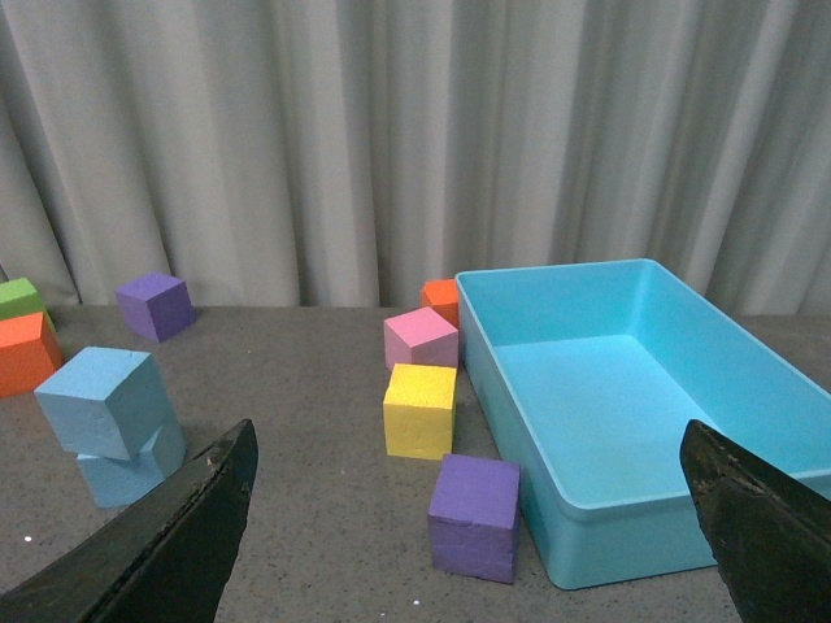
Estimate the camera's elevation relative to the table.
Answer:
347 mm
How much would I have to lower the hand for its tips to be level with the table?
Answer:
277 mm
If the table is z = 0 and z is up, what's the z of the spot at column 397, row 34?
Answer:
332 mm
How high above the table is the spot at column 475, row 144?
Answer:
208 mm
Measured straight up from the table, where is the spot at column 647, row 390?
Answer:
0 mm
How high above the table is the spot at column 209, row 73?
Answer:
299 mm
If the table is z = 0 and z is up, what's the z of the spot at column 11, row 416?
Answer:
0 mm
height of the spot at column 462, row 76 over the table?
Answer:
289 mm
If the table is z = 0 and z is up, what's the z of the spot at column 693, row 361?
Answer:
39 mm
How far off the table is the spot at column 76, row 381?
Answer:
120 mm
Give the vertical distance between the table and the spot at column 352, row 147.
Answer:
215 mm
